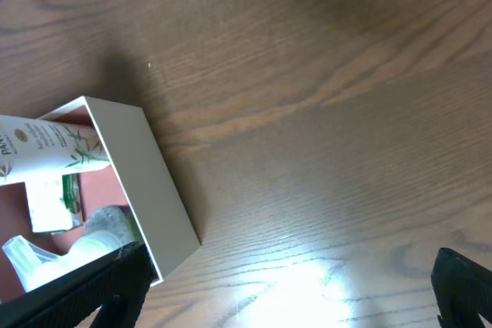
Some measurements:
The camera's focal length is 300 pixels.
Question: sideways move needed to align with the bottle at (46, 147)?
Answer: Left 0.210 m

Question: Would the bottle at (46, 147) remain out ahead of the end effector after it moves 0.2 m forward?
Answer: No

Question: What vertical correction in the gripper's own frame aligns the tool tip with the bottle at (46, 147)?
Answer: Down 0.022 m

